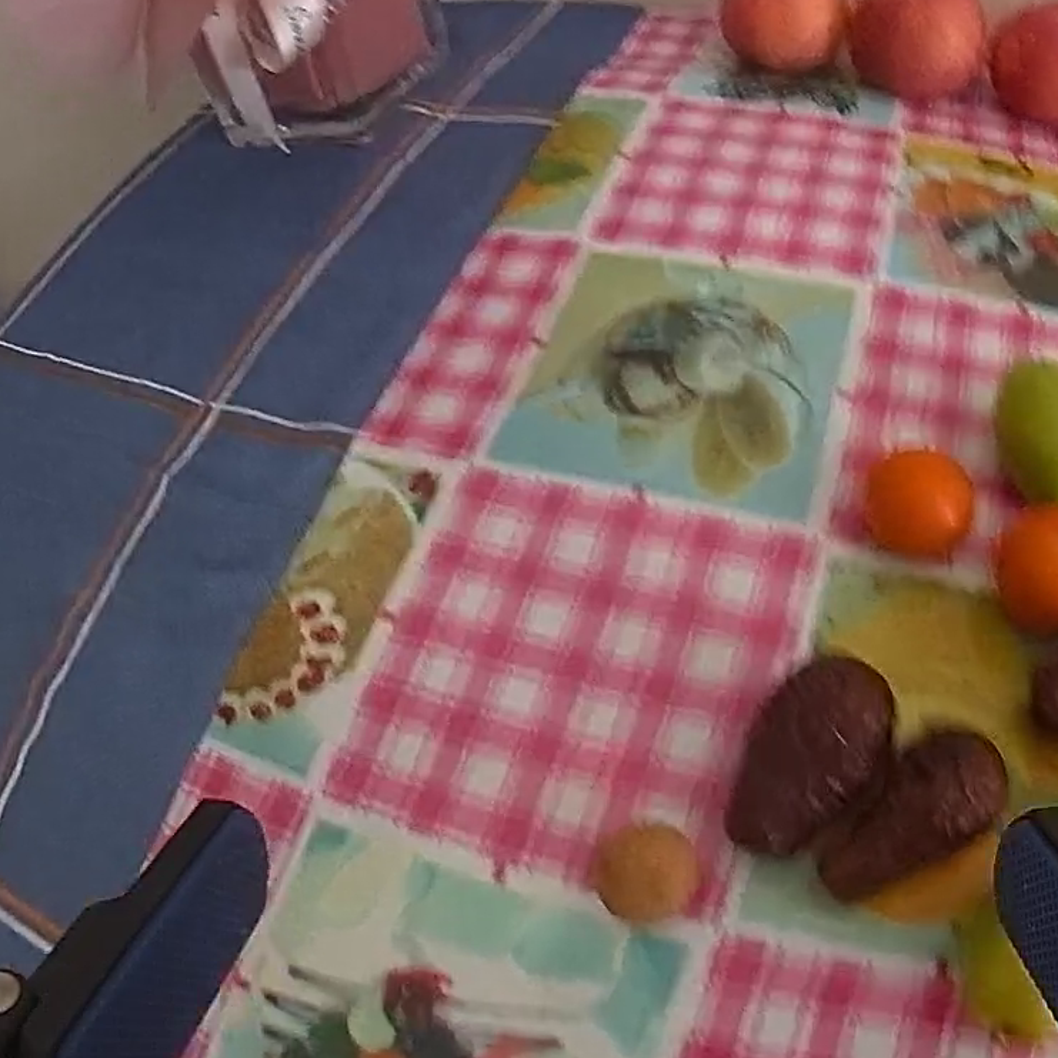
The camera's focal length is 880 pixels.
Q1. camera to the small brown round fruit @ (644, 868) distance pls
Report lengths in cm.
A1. Somewhere near 21 centimetres.

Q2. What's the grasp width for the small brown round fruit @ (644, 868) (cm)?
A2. Approximately 3 centimetres.

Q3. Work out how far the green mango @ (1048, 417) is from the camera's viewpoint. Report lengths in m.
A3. Looks like 0.25 metres.

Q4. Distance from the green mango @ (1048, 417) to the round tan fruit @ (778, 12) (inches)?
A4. Approximately 11 inches.

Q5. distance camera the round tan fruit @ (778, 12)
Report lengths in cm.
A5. The camera is 40 centimetres from the round tan fruit @ (778, 12).

